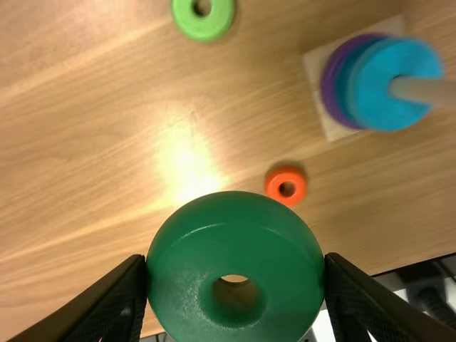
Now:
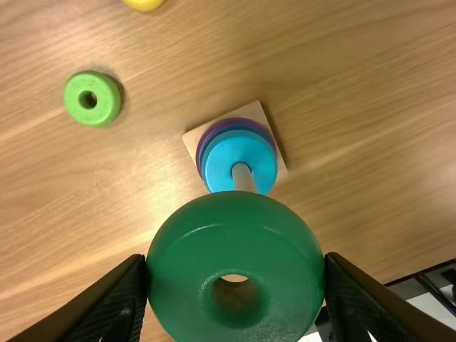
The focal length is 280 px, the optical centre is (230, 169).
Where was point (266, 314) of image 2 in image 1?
moved
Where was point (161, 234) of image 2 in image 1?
on the gripper
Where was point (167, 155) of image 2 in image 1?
[277, 82]
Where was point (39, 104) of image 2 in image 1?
[137, 13]
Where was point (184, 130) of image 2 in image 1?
[301, 52]
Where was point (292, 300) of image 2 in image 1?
moved
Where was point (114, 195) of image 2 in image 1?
[211, 127]
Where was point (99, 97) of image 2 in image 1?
[214, 3]
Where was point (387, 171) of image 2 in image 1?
out of view
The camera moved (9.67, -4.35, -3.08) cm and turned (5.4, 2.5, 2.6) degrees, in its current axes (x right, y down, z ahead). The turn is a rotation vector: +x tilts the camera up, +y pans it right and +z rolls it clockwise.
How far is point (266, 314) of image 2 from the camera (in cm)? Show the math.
In image 1: it moved, so can't triangulate
Depth by eye ≈ 8.2 cm
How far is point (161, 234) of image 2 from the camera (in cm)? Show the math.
In image 1: it moves with the camera, so can't triangulate
Depth by eye ≈ 8.7 cm
